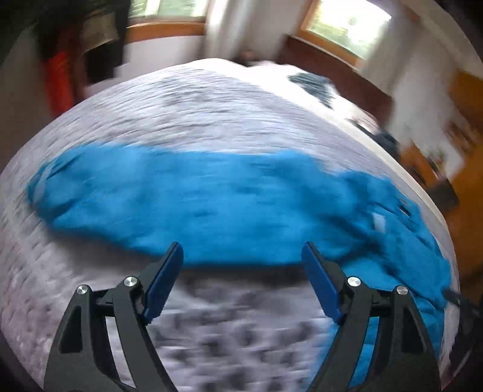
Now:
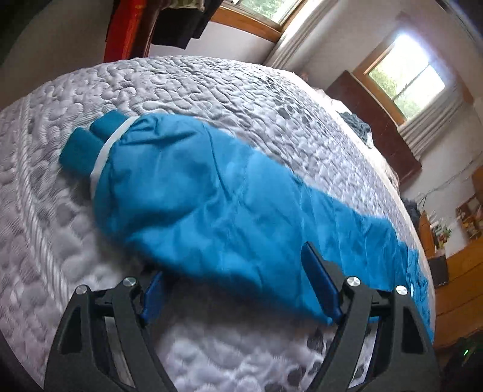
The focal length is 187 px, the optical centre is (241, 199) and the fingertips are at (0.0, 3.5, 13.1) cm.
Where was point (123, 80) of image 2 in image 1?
[50, 139]
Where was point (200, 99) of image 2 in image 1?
[98, 127]
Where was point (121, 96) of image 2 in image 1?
[49, 151]
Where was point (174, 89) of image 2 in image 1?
[80, 129]
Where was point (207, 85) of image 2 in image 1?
[103, 113]
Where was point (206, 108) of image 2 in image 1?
[101, 131]
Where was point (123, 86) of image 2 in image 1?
[50, 144]
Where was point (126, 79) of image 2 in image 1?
[51, 137]
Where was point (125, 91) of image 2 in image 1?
[51, 147]
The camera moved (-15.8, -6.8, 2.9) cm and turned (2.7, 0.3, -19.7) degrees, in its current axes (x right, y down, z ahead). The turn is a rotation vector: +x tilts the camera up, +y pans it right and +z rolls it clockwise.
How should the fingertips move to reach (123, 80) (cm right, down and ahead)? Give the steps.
In image 1: (50, 139)
Lens distortion: too large to triangulate
Estimated depth ≈ 17.4 cm
Right of the camera ≈ -15.8 cm
Down from the camera ≈ -15.9 cm
From the fingertips = (right, down, depth) - fingertips = (-15.8, -15.9, 17.4) - (0.0, 3.5, 13.1) = (-15.8, -19.4, 4.3) cm
If I closed now, would that point be between the fingertips? no
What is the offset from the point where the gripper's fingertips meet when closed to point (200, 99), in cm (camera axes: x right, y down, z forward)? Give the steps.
In image 1: (98, 127)
Lens distortion: too large to triangulate
Estimated depth ≈ 24.0 cm
Right of the camera ≈ -6.0 cm
Down from the camera ≈ -14.6 cm
From the fingertips = (right, down, depth) - fingertips = (-6.0, -14.6, 24.0) - (0.0, 3.5, 13.1) = (-6.0, -18.1, 10.9) cm
If I closed now, would that point be between the fingertips? no
